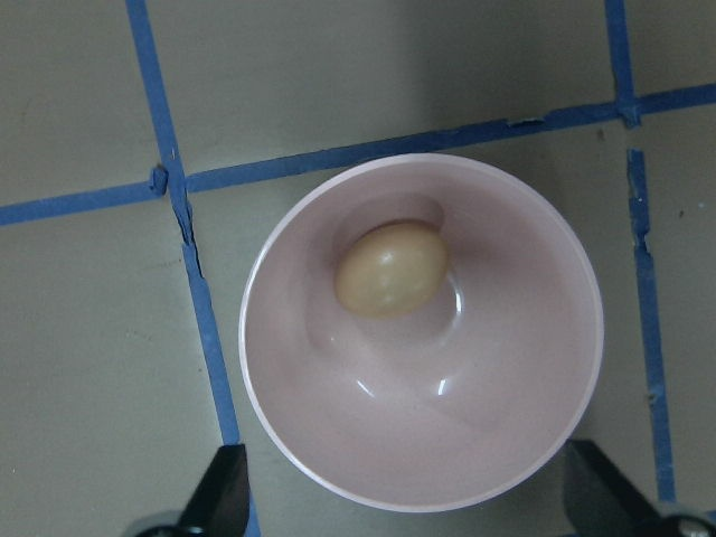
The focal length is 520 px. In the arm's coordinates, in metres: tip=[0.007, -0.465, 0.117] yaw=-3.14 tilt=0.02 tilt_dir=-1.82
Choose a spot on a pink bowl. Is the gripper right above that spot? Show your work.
Pink bowl: at (431, 408)
Where the gripper would land: (385, 359)
Error right in the image: about 0.023 m
Error up in the image: about -0.024 m
Image right, in the arm's axes = (cos(yaw), sin(yaw)) = (cos(-3.14), sin(-3.14)) = (-1.000, -0.002)
Image up, in the arm's axes = (-sin(yaw), cos(yaw)) = (0.002, -1.000)
Move = error right * image right + error up * image up = 0.023 * (-1.000, -0.002) + (-0.024) * (0.002, -1.000) = (-0.023, 0.024) m
Goal = tip + move = (0.007, -0.465) + (-0.023, 0.024) = (-0.016, -0.441) m
Distance to move = sqrt((-0.023)^2 + 0.024^2) = 0.033 m
Lined up (within 0.02 m)? 0.033 >= 0.02, so no
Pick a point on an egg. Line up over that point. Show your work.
Egg: at (394, 269)
Where the gripper would land: (385, 359)
Error right in the image: about 0.004 m
Error up in the image: about 0.050 m
Image right, in the arm's axes = (cos(yaw), sin(yaw)) = (cos(-3.14), sin(-3.14)) = (-1.000, -0.002)
Image up, in the arm's axes = (-sin(yaw), cos(yaw)) = (0.002, -1.000)
Move = error right * image right + error up * image up = 0.004 * (-1.000, -0.002) + 0.050 * (0.002, -1.000) = (-0.004, -0.050) m
Goal = tip + move = (0.007, -0.465) + (-0.004, -0.050) = (0.003, -0.515) m
Distance to move = sqrt((-0.004)^2 + (-0.050)^2) = 0.050 m
Lined up already (within 0.02 m)? 0.050 >= 0.02, so no
